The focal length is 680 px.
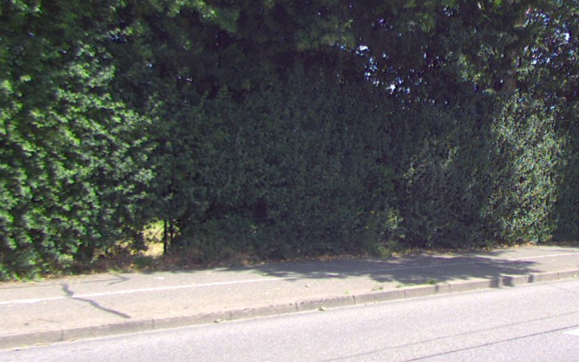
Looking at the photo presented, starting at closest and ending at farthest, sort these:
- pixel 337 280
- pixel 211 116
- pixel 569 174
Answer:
1. pixel 337 280
2. pixel 211 116
3. pixel 569 174

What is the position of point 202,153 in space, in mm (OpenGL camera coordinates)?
(-1477, 459, -12367)

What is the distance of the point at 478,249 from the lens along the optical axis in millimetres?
15884

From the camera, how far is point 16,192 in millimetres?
10710

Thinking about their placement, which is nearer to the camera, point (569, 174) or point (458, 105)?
point (458, 105)

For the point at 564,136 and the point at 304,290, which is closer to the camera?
the point at 304,290

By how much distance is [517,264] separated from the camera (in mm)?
13173

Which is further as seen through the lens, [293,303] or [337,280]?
[337,280]

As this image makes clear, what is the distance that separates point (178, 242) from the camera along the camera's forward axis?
12768mm

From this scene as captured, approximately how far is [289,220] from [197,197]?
1941 millimetres

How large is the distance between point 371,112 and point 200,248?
471cm

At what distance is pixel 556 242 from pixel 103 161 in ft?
39.5

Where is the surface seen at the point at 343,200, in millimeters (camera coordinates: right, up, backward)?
(1151, -402, -14199)

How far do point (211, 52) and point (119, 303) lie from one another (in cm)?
524

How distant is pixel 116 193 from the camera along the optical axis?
37.7 feet

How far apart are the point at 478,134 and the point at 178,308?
10119 mm

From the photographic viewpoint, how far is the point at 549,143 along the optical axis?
17609 millimetres

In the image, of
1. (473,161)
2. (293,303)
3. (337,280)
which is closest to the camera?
(293,303)

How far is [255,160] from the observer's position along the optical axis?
42.8 ft

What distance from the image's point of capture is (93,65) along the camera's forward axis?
11.6 meters

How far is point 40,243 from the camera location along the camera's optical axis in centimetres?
1099

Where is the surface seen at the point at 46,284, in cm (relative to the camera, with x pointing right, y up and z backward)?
(-340, -142, -1025)

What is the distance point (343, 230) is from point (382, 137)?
2205 mm
